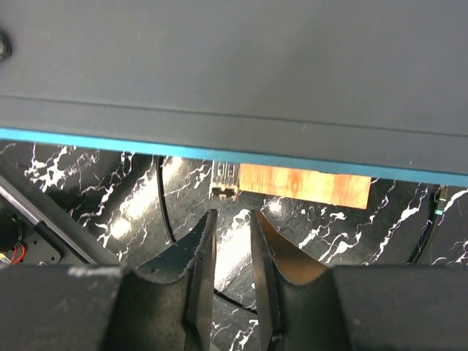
**Question:** In the image, is the teal strip at [10, 134] down or up with respect to the wooden board at [333, 189]?
**Answer:** Up.

**Question:** quick one: gripper goes right, does it move away from the teal strip at [10, 134]?
**Answer:** Yep.

**Question:** relative to the wooden board at [333, 189], is the teal strip at [10, 134] left or right in the picture?
**Answer:** Left.

**Question:** i'm wondering: would 8 cm forward leave the fingertips short of the wooden board at [333, 189]?
**Answer:** Yep.

